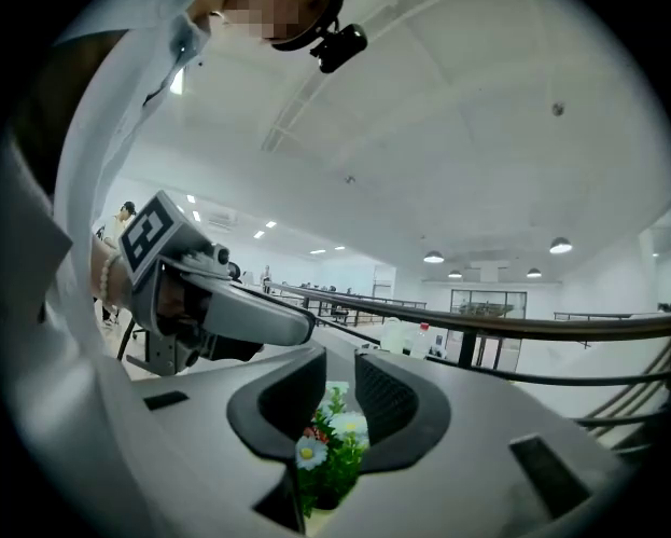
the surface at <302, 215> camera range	316.8 cm
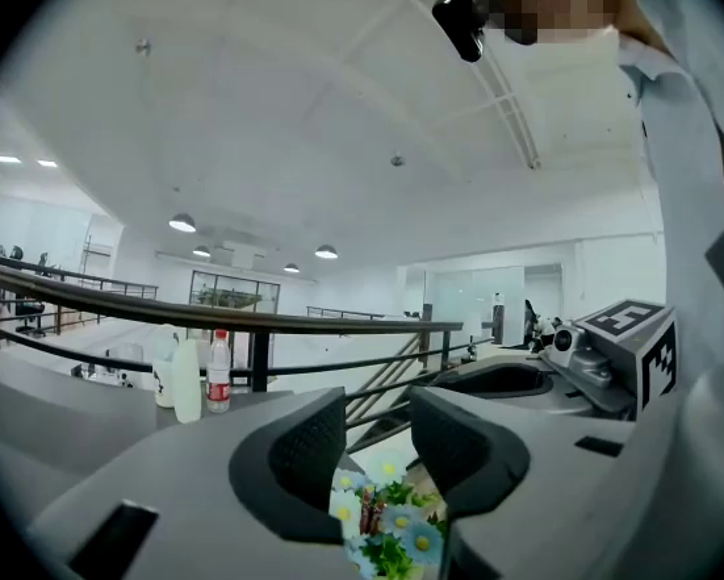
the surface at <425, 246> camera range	367.8 cm
